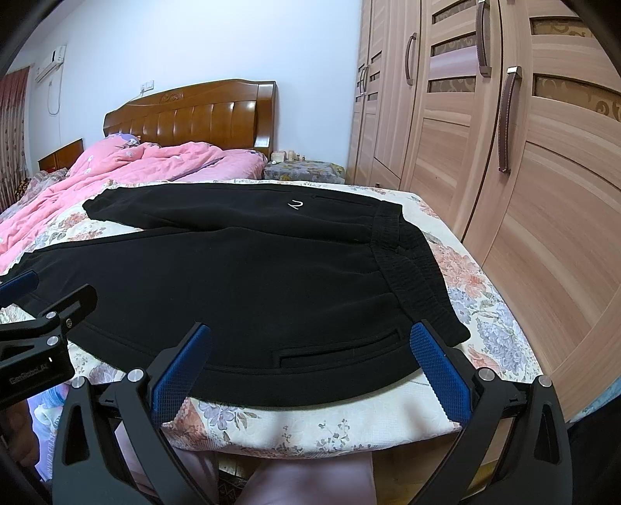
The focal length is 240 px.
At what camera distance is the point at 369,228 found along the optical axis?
0.367 m

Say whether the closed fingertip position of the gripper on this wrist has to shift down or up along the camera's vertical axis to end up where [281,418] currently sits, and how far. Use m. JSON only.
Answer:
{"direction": "down", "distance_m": 0.096}

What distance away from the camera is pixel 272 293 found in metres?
0.259

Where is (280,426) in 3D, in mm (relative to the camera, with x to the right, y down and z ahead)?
(-27, 137, 158)

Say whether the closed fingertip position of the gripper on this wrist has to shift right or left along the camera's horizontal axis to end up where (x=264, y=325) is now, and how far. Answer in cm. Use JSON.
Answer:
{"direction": "left", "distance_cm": 4.8}

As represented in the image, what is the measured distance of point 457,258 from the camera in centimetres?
37.0

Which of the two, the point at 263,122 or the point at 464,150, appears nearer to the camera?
the point at 464,150

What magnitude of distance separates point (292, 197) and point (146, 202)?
1.101 ft

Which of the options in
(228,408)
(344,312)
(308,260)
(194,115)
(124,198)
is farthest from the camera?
(194,115)

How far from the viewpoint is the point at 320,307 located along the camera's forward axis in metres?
0.245

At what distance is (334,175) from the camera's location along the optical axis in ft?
5.175

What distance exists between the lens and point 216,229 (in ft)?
1.178

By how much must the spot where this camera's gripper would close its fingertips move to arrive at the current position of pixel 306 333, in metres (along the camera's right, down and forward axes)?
(-0.008, 0.035, 0.091)

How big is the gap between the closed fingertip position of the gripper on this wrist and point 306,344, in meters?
0.092

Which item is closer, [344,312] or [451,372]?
[451,372]

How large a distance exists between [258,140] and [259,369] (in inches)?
71.52

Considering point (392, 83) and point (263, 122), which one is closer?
point (392, 83)

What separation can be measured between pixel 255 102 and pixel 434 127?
1.493 meters

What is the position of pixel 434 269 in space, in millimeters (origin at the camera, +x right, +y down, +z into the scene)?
(164, 16, 298)

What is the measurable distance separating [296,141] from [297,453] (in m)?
1.979

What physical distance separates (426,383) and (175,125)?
7.132ft

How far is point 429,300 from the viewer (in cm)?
24.5

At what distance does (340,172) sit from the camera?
66.10 inches

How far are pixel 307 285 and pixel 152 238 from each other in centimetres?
28.0

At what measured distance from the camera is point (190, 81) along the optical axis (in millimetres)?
1424

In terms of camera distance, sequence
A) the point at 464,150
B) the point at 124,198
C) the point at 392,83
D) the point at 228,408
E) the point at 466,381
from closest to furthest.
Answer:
the point at 466,381, the point at 228,408, the point at 464,150, the point at 124,198, the point at 392,83

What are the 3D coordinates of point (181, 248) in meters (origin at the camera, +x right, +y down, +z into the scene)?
(-0.193, -0.012, 0.315)
